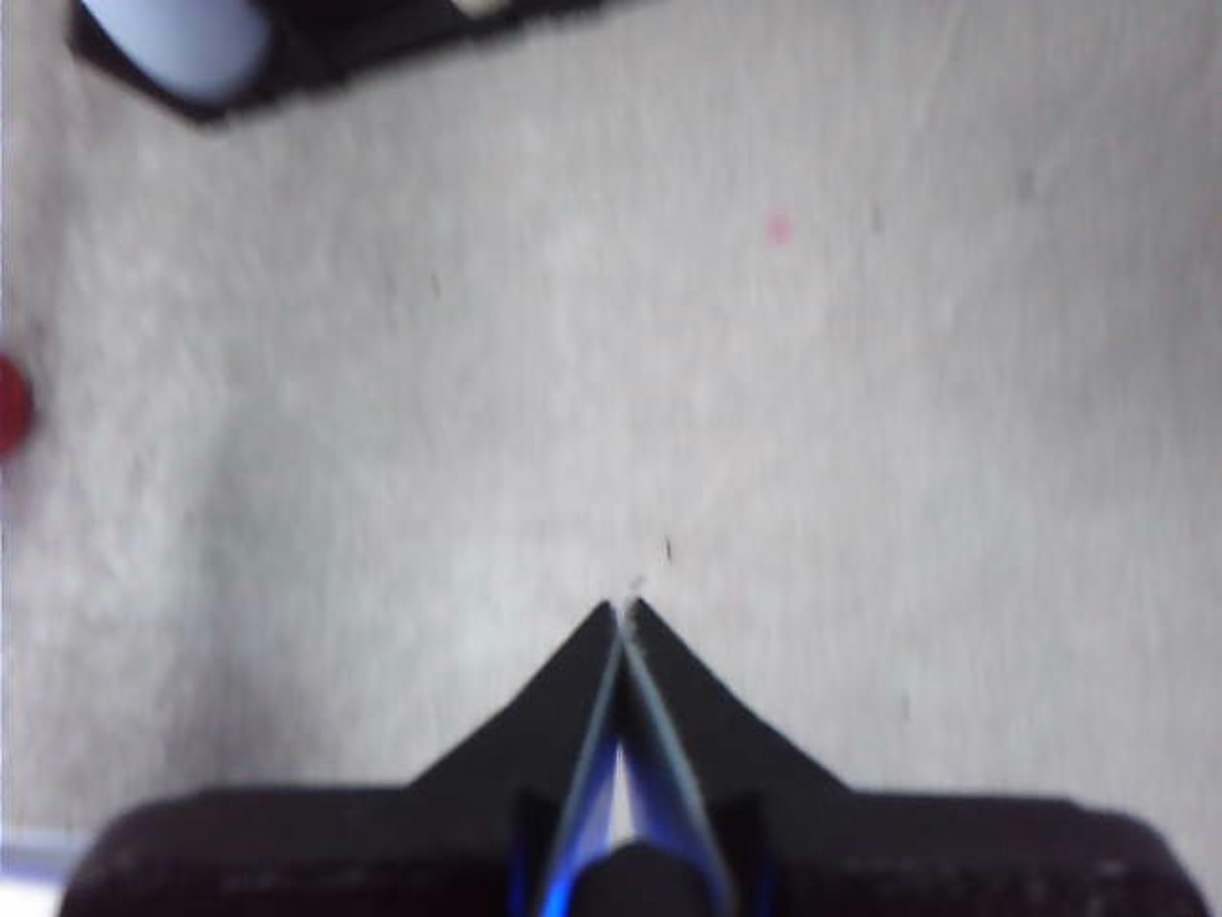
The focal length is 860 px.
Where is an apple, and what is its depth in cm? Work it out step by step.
Location: (10, 405)
Edges: (18, 365), (18, 451)
Size in pixels = 451 − 365 = 86 px
True size ≈ 5.0 cm
Depth = focal length × true size / size in pixels = 860 × 5.0 / 86 = 50.0 cm
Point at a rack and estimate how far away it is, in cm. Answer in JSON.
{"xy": [365, 46], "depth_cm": 41.1}
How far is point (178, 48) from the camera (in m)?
0.38
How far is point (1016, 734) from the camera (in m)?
0.30
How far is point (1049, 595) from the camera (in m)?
0.30
